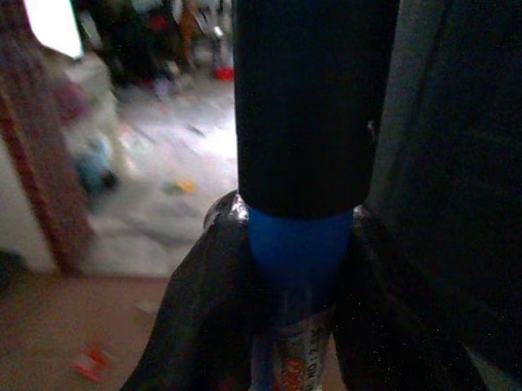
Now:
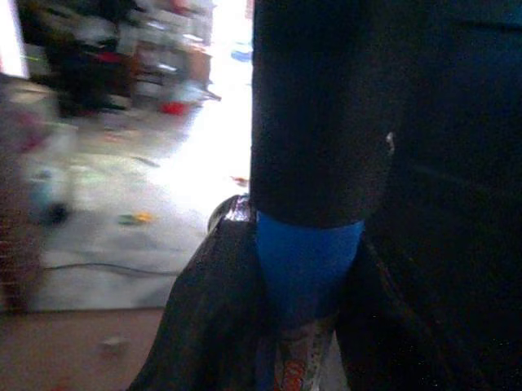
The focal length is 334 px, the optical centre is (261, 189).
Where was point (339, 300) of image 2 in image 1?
on the gripper
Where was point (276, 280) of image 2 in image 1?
on the gripper
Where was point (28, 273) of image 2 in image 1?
[72, 239]
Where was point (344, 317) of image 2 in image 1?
on the gripper
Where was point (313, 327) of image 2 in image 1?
on the gripper
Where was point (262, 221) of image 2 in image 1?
on the gripper
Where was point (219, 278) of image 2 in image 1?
on the gripper
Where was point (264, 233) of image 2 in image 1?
on the gripper
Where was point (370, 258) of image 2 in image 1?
on the gripper
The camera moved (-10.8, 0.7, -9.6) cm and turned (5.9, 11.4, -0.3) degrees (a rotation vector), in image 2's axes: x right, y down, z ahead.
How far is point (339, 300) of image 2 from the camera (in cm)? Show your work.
In image 1: it moves with the camera, so can't triangulate
Depth by eye ≈ 7.2 cm
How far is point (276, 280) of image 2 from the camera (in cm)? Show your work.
In image 1: it moves with the camera, so can't triangulate
Depth by eye ≈ 6.7 cm
